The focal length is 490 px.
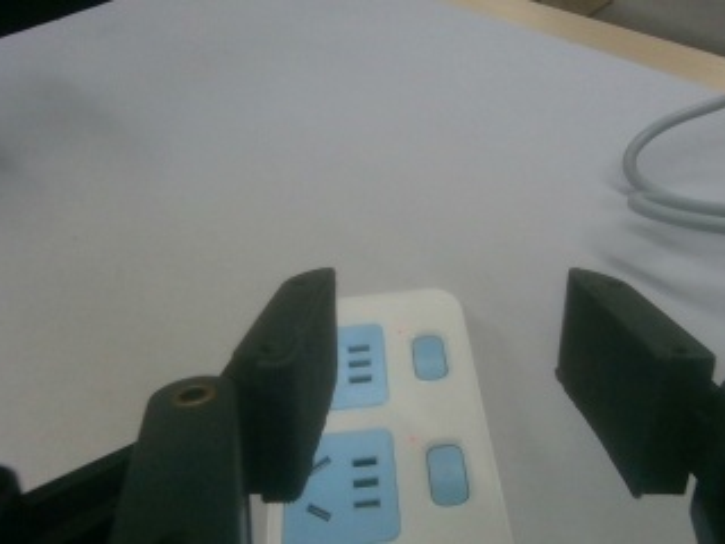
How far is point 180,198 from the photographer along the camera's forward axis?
0.295 meters

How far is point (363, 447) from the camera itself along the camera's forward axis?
0.156 metres

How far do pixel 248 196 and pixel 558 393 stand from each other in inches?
7.77

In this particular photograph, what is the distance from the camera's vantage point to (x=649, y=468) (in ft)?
0.226

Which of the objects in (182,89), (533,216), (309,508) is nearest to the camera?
(309,508)

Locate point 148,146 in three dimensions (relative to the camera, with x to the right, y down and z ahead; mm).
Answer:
(-139, -82, 334)

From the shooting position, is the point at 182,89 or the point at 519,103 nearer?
the point at 519,103

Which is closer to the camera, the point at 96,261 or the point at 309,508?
the point at 309,508

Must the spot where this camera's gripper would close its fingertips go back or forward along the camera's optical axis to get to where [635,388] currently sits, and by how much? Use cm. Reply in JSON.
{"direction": "back", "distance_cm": 4.0}

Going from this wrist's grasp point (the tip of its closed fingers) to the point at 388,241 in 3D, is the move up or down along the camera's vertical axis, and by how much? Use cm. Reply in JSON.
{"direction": "up", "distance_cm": 2.2}

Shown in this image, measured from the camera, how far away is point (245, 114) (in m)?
0.348

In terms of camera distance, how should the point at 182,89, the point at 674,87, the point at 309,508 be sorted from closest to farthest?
the point at 309,508, the point at 674,87, the point at 182,89

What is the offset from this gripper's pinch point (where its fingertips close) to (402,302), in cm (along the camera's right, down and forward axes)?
(-0.3, 0.6, 8.3)

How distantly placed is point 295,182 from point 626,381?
0.802ft

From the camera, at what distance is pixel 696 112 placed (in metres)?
0.261

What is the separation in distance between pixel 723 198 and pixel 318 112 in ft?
0.834

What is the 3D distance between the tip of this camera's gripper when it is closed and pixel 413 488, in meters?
0.068

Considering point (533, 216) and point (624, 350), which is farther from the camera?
point (533, 216)

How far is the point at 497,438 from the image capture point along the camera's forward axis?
0.182 meters

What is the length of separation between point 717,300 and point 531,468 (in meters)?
0.122

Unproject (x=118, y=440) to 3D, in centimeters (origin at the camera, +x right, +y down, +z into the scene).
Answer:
(-9.4, 6.6, 20.1)

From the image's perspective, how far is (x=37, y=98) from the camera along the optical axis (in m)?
0.389

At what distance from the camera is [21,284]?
0.863 ft

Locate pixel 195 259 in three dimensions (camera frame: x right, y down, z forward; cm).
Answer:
(-8.5, -0.6, 26.2)

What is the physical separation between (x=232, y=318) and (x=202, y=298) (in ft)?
0.070

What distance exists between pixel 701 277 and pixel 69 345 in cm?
29.4

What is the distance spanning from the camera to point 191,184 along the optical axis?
302 millimetres
